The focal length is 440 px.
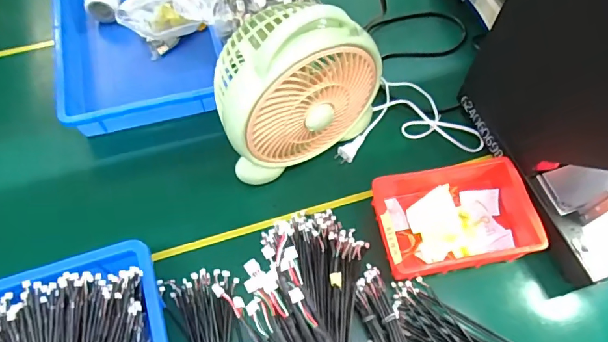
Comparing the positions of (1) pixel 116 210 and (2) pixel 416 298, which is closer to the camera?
(2) pixel 416 298

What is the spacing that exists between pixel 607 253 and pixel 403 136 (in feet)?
0.990

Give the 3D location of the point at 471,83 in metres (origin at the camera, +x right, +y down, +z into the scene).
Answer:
(0.244, -0.128, 0.646)

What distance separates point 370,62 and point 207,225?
0.377 metres

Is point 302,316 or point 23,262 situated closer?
point 302,316

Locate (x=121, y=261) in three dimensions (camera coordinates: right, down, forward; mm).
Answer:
(-208, 103, 502)

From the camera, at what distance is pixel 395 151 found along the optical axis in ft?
2.215

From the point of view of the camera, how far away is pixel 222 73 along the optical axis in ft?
1.668

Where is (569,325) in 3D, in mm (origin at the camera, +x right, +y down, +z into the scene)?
(354, 205, 577)

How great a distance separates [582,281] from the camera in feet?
1.798

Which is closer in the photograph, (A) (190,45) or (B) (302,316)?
(B) (302,316)

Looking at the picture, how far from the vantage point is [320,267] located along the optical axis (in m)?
0.547

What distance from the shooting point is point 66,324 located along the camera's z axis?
0.437 meters

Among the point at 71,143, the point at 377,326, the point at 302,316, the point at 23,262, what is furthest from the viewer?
the point at 71,143

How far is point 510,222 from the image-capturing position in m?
0.599

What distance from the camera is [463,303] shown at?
68.1 centimetres

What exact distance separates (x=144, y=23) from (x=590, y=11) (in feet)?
2.019

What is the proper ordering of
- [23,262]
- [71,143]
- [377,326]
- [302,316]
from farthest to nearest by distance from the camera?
[71,143] → [23,262] → [377,326] → [302,316]

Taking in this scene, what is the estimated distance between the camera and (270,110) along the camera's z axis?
497 mm

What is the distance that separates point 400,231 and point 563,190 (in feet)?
0.751

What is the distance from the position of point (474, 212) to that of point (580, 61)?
24.0cm

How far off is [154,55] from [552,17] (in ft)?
1.902

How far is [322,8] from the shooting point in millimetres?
479
